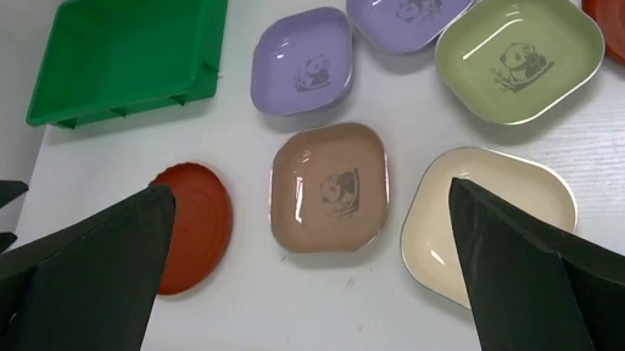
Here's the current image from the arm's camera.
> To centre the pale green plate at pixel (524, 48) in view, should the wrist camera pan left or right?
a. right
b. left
a
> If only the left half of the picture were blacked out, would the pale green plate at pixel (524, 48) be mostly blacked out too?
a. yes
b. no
b
